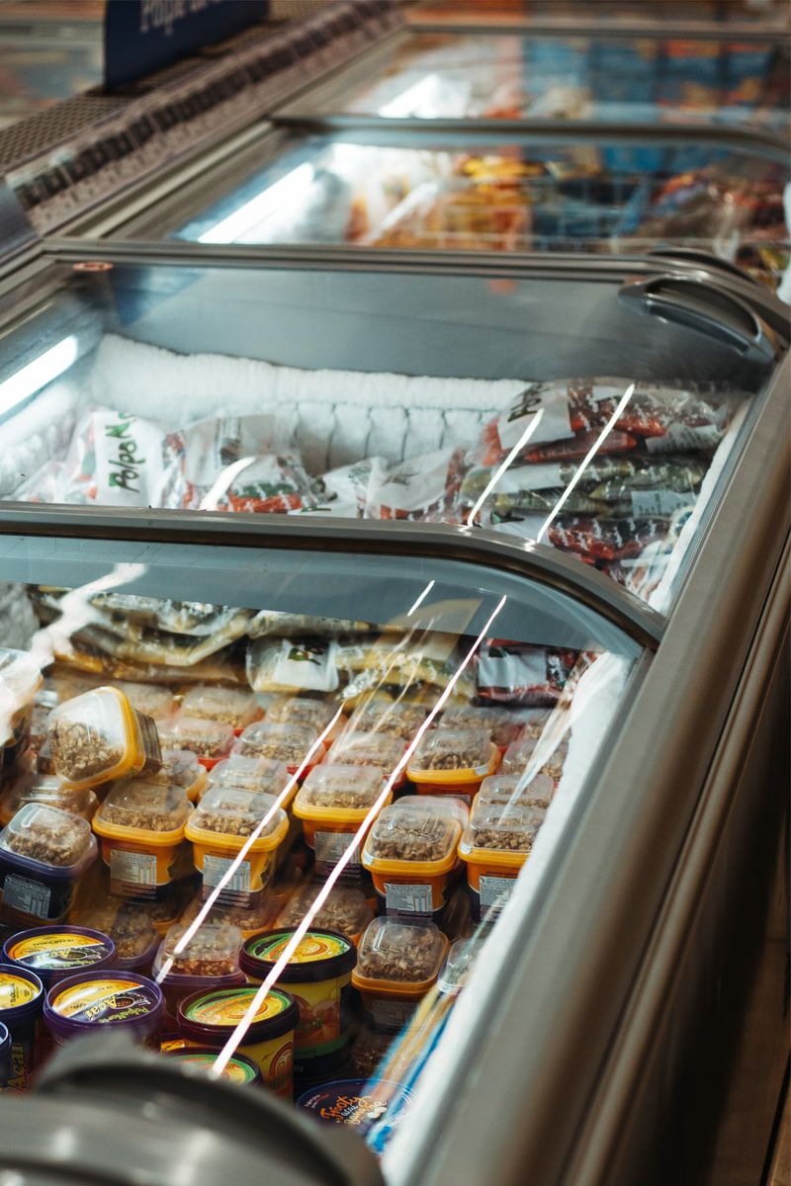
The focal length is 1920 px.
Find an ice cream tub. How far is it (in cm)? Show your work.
Pixel: (309, 991)
Opposite edges: (290, 930), (336, 1066)
Span in pixels = √((336 - 290)² + (1066 - 930)²) = 144 px
True span ≈ 12.1 cm
Depth = focal length × true span / span in pixels = 1920 × 12.1 / 144 = 161.3 cm
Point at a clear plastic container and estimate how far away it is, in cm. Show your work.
Pixel: (414, 854)
Opposite edges: (398, 915), (428, 796)
Span in pixels = √((428 - 398)² + (915 - 796)²) = 123 px
True span ≈ 11.0 cm
Depth = focal length × true span / span in pixels = 1920 × 11.0 / 123 = 171.7 cm
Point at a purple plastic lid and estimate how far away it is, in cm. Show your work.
Pixel: (103, 1003)
Opposite edges: (43, 1006), (162, 1001)
Span in pixels = √((162 - 43)² + (1006 - 1001)²) = 119 px
True span ≈ 9.8 cm
Depth = focal length × true span / span in pixels = 1920 × 9.8 / 119 = 158.1 cm
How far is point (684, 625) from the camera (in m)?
1.689
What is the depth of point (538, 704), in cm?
180.8
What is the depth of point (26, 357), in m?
2.260
